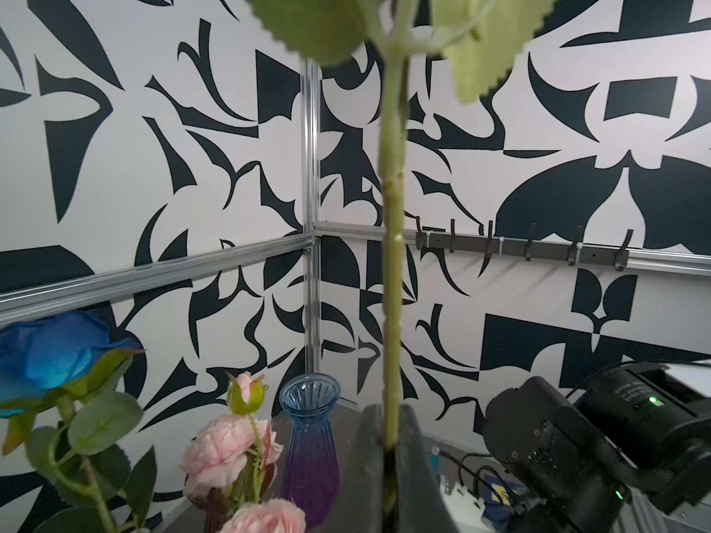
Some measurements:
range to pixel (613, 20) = 455 mm.
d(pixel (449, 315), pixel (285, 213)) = 469 mm.
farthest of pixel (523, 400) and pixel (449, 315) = Pixel (449, 315).
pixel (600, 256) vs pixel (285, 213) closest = Pixel (600, 256).
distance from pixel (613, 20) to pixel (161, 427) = 1032 mm.
